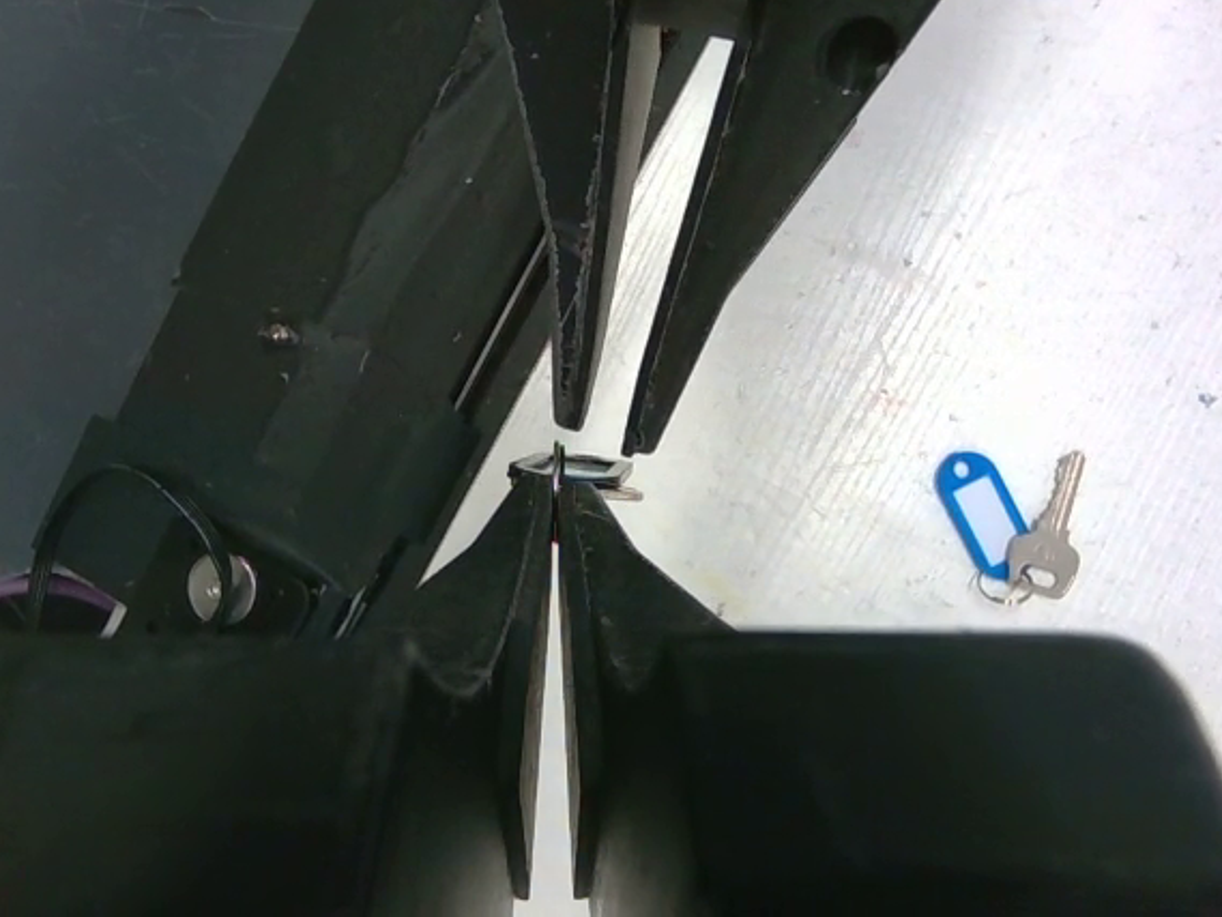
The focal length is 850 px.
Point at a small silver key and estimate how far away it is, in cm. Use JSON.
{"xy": [1040, 557], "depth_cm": 30.0}
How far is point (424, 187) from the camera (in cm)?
34.4
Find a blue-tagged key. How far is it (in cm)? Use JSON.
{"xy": [973, 492], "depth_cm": 30.5}
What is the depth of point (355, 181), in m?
0.348
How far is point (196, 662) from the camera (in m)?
0.033
